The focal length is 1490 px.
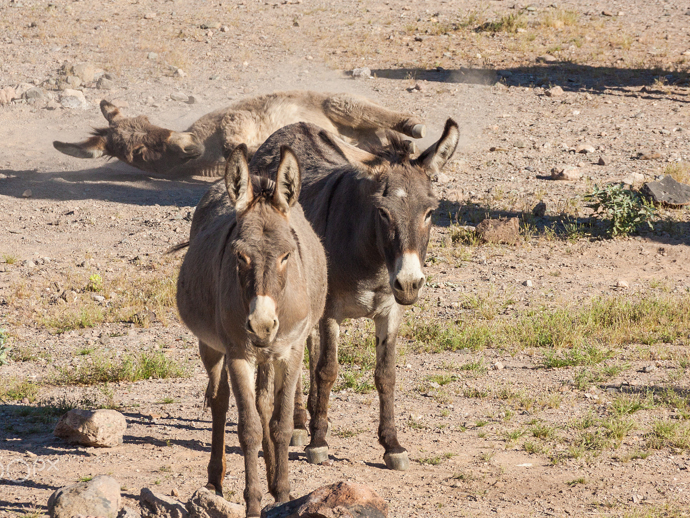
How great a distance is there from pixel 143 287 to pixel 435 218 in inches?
217

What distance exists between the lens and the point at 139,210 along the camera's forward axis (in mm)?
22255

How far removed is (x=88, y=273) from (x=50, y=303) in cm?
154

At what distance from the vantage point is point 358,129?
20909 mm

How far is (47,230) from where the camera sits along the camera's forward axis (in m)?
20.7

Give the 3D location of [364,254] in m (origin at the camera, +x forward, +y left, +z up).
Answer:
(10.09, -0.13, 0.03)

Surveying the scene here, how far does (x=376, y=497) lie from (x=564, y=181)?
16.1 meters

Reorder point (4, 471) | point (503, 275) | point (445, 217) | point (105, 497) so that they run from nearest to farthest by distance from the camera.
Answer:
point (105, 497) → point (4, 471) → point (503, 275) → point (445, 217)

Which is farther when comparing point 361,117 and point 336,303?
point 361,117

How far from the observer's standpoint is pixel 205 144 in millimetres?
24037

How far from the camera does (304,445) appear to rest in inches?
437

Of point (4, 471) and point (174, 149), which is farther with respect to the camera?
point (174, 149)

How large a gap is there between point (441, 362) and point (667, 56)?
21.6 m

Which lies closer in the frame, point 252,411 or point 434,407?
point 252,411

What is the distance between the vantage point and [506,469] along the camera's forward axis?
32.5ft

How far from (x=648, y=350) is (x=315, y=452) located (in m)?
4.60

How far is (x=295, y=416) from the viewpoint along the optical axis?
36.8 ft

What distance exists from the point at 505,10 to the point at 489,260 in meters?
20.8

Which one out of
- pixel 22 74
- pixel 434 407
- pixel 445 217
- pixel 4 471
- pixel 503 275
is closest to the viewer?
pixel 4 471

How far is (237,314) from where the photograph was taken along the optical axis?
7.77 metres

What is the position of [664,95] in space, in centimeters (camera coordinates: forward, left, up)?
(2979, -638, 325)

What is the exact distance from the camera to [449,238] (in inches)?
774

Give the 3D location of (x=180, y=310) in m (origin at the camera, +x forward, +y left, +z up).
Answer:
(9.76, 1.07, -0.34)
